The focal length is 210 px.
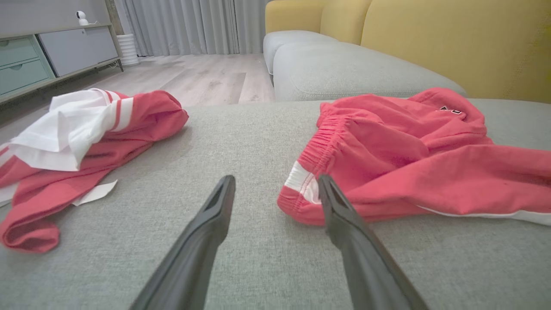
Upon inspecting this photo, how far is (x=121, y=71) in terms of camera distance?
2402mm

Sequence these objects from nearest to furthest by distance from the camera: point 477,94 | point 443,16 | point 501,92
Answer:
point 501,92 < point 477,94 < point 443,16

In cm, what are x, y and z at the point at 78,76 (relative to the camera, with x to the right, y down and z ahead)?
(-209.1, -93.9, 213.1)

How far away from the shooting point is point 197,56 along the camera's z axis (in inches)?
124.11

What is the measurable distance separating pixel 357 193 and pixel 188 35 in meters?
3.845

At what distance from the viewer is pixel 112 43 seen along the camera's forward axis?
220.5cm

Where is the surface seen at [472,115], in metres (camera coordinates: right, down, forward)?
(0.249, -0.063, 0.258)

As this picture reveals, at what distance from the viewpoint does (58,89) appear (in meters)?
1.841

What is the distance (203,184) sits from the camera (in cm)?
20.6

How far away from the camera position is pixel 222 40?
320.5cm

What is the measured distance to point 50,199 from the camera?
0.600 ft

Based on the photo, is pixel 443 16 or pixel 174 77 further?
pixel 174 77

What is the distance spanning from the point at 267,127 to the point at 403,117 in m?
0.169

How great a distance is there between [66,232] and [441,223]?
30.9 cm

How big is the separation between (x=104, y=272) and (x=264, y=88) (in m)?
1.759

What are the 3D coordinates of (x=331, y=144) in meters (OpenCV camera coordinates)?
(0.040, -0.015, 0.155)

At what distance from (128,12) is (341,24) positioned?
3080mm

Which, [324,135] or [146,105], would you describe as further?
[146,105]

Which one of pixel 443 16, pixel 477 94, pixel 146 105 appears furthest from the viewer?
pixel 443 16

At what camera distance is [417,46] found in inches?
35.48

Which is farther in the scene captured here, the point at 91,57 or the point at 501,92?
the point at 91,57

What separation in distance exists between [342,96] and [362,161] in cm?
49.0

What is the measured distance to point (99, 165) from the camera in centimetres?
21.8
